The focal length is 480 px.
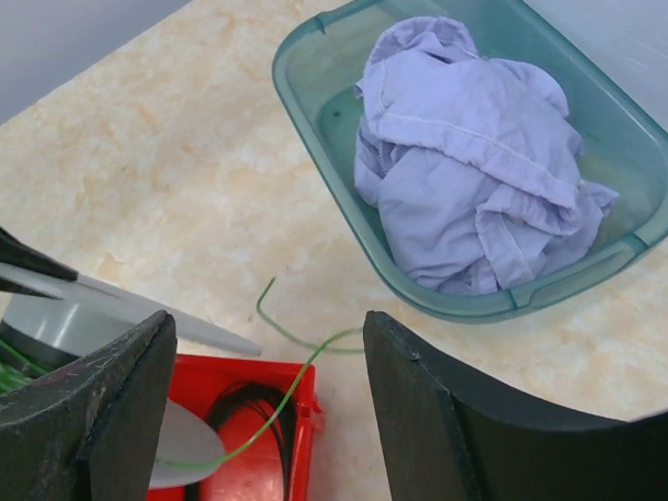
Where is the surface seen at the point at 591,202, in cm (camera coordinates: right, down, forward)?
(21.8, -4.1, 42.8)

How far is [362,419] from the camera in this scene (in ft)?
1.322

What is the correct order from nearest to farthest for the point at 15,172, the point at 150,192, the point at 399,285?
the point at 399,285
the point at 150,192
the point at 15,172

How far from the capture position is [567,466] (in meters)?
0.051

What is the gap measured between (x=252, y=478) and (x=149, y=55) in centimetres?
56.6

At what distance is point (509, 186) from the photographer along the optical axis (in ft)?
1.314

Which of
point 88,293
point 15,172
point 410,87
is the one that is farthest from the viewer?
point 15,172

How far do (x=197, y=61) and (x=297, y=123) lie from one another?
269mm

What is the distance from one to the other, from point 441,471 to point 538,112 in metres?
0.417

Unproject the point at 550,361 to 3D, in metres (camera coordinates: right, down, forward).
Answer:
(0.176, 0.092, 0.408)

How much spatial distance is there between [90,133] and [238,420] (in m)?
0.428

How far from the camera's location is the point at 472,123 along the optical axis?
1.344 feet

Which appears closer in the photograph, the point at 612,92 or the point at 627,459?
the point at 627,459

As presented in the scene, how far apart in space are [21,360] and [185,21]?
59.9cm

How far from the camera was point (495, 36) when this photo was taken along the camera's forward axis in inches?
19.89

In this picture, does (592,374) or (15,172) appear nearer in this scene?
(592,374)

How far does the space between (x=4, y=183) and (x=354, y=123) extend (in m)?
0.456

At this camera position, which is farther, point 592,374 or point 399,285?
point 592,374

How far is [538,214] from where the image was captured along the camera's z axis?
15.80 inches

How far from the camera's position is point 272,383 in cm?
36.6

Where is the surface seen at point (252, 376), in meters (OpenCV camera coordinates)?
(-0.064, 0.098, 0.363)

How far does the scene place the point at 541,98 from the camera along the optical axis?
0.450 m

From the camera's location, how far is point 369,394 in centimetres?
41.2
